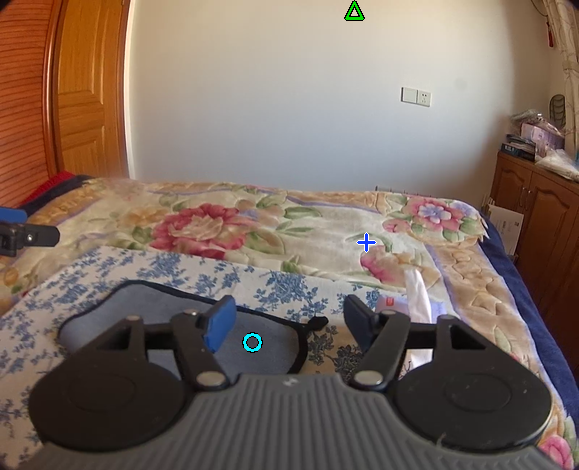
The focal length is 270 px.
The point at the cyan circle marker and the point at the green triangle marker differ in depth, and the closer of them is the point at the cyan circle marker.
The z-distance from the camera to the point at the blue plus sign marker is 56 cm.
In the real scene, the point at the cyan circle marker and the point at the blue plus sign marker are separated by 36 cm, point to point.
